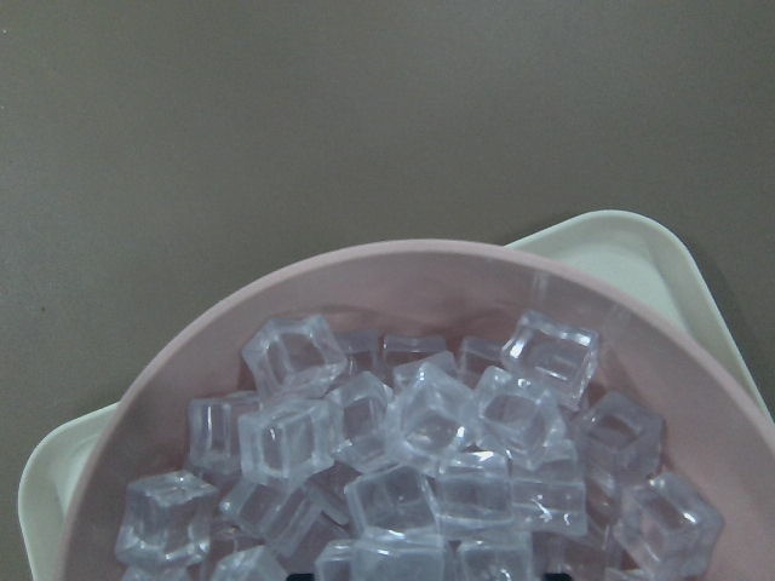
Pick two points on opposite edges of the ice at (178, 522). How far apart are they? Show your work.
Real span: about 2.5 cm
Endpoints: (124, 513), (208, 527)
Apparent span = sqrt((208 - 124)^2 + (527 - 513)^2) = 85 px
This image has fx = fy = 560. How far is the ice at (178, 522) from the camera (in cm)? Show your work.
Depth = focal length * real span / apparent span = 560 * 2.5 / 85 = 16.5 cm
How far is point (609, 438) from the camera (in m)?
0.181
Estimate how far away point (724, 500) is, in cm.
17.1
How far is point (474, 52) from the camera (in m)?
0.266
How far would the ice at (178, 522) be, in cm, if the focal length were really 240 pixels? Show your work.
Depth = focal length * real span / apparent span = 240 * 2.5 / 85 = 7.1 cm
